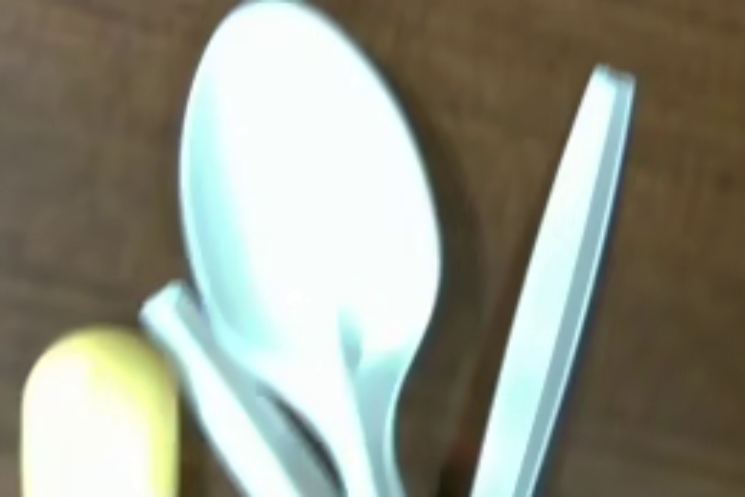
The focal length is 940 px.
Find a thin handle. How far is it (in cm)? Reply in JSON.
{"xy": [562, 254], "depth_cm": 16.2}
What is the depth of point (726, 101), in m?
0.171
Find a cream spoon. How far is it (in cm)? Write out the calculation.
Position in the image: (96, 438)
Edges: (21, 463), (179, 463)
Size in pixels = 179 - 21 = 158 px
Real size ≈ 2.3 cm
Distance from the camera = focal length · real size / size in pixels = 940 · 2.3 / 158 = 13.7 cm
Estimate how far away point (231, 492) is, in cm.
14.8
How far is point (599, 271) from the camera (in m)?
0.163
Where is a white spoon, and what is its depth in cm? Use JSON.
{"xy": [312, 225], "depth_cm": 14.6}
